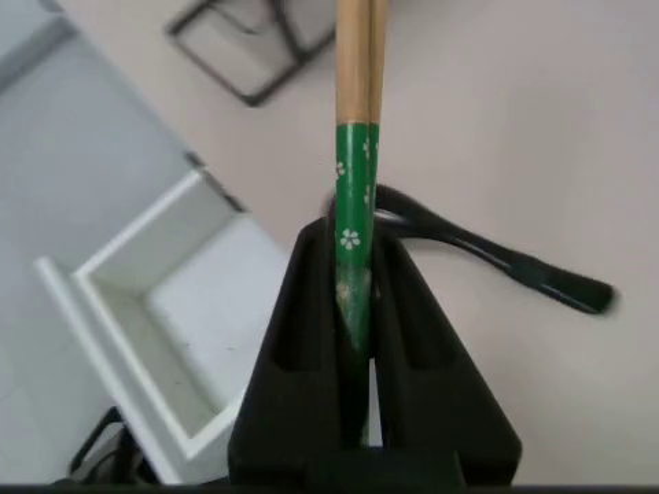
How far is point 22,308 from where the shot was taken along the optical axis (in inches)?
50.53

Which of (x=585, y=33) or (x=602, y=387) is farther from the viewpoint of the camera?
(x=585, y=33)

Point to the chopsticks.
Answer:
[354, 83]

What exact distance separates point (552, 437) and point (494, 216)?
0.12m

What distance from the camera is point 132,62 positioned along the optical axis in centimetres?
39.6

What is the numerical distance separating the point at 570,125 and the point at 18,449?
4.696 ft

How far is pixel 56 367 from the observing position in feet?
3.94

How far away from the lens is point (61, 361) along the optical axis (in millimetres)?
1203

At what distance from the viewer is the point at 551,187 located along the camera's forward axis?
0.915ft

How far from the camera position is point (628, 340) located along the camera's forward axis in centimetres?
23.9

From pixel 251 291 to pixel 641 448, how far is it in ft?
1.95

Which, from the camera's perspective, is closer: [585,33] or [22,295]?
[585,33]

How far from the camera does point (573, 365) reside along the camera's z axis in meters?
0.24

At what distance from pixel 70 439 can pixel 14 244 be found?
2.084 ft

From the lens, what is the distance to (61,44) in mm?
1550

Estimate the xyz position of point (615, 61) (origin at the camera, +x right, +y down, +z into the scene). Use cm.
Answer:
(19.2, -12.5, 30.5)

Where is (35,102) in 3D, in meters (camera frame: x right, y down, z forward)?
(-1.036, -0.510, 1.551)

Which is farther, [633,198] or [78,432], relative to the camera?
[78,432]
